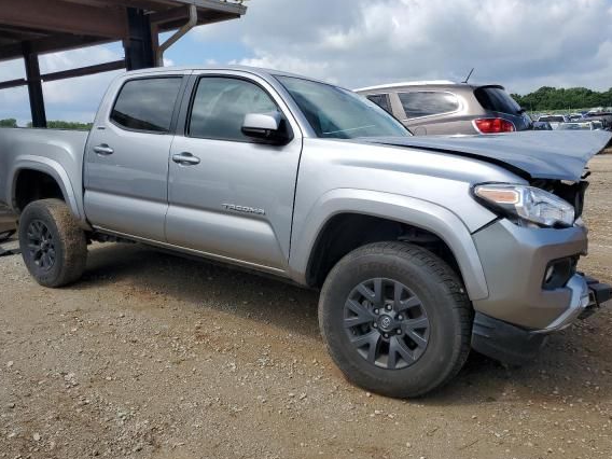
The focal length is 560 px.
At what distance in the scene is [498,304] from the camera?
2715mm

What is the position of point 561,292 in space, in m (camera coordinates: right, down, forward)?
(1.28, 0.31, 2.79)

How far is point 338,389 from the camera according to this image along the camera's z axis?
3.20m

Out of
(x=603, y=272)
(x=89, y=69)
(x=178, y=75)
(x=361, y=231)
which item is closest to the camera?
(x=361, y=231)

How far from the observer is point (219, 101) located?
3925 millimetres

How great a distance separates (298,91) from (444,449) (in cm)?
243

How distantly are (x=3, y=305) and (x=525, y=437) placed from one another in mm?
3984

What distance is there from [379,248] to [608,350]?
69.1 inches

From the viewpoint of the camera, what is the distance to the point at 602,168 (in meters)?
15.4

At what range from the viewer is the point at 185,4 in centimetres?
887

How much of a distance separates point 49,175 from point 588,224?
6.45m

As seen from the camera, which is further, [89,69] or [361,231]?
[89,69]

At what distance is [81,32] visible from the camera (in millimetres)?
9114

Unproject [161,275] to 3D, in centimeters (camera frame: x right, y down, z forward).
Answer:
(-137, 43, 528)

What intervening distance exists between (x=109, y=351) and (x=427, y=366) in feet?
6.78

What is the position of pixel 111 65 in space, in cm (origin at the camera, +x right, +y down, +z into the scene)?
(-386, -326, 1114)

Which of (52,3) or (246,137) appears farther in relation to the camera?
(52,3)

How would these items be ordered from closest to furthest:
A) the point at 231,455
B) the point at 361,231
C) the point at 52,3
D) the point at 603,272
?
the point at 231,455 → the point at 361,231 → the point at 603,272 → the point at 52,3

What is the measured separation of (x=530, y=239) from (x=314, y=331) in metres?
1.84

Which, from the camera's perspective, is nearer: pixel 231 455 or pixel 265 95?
pixel 231 455

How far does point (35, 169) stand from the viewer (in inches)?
195

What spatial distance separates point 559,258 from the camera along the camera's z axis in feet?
9.02

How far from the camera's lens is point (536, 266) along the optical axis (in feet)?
8.69
